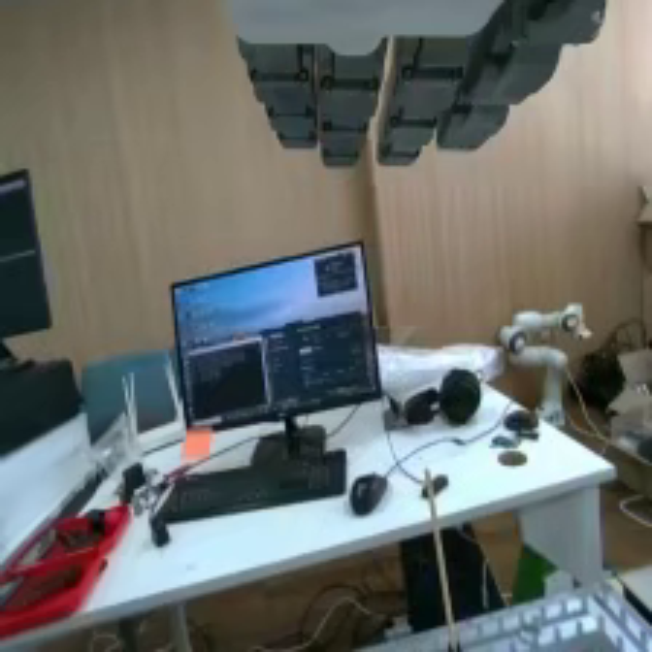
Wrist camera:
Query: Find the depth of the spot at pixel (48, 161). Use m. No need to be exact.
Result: It's about 2.63m away.
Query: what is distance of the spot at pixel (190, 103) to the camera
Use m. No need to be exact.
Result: The camera is 2.70m from the spot at pixel (190, 103).
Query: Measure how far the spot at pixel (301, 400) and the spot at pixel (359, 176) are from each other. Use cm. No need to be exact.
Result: Around 203cm, point to point.
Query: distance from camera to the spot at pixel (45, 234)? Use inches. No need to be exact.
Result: Somewhere near 105in.
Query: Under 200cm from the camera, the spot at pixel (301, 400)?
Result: Yes
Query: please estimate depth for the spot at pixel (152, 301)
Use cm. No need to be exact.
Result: Its depth is about 278cm.
